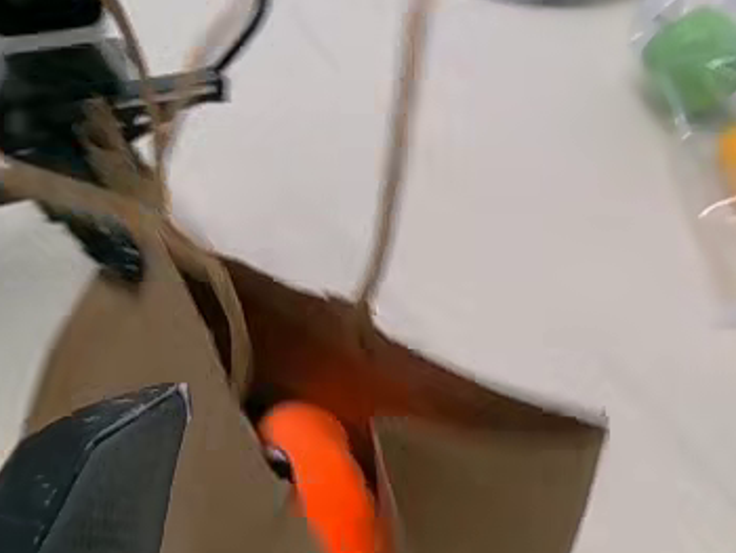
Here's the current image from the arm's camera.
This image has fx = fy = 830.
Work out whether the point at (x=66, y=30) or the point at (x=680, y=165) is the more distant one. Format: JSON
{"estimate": "point at (x=680, y=165)"}
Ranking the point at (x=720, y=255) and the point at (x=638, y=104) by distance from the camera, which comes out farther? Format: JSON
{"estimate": "point at (x=638, y=104)"}
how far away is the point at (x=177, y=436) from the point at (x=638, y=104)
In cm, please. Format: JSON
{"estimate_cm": 58.1}
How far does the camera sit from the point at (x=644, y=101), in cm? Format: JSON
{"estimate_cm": 61.9}
